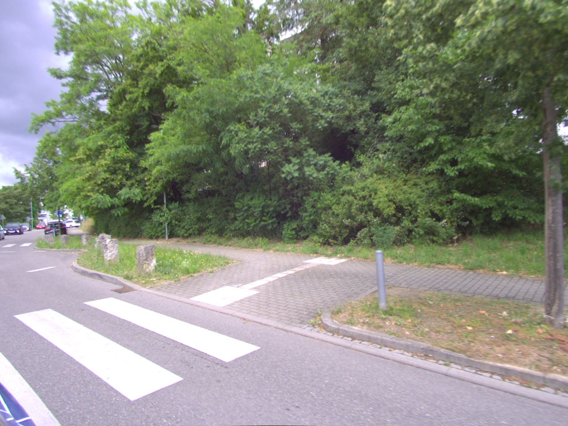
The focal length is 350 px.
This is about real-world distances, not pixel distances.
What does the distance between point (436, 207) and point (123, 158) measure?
16.9 meters

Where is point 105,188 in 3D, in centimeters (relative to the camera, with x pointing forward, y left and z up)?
(1951, 994, 134)

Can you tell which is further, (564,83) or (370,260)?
(370,260)

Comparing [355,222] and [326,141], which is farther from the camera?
[326,141]

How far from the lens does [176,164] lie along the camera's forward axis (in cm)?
1491

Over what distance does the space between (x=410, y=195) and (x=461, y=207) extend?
1388mm

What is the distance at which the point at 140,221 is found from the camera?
2085 centimetres

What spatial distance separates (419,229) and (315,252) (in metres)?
2.73

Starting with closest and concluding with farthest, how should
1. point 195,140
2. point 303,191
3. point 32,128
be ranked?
point 303,191, point 195,140, point 32,128

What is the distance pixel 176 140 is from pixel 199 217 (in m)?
3.84

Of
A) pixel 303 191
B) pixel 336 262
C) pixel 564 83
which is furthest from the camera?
pixel 303 191

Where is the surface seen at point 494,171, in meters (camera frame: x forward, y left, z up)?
(9.03, -5.28, 1.00)

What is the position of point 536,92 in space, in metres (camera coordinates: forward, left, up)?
(3.80, -2.67, 1.24)

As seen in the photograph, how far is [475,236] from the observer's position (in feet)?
30.0

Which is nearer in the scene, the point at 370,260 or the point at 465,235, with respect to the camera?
the point at 370,260

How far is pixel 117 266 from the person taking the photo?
8574 millimetres

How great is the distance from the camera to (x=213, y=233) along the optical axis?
16829 millimetres

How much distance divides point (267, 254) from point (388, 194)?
3.66 meters

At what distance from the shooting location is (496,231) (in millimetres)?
9283

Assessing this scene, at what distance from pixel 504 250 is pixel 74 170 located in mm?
25479

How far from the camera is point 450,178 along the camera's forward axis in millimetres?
9945

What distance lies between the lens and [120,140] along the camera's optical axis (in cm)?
1964

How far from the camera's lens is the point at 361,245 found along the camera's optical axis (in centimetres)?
938
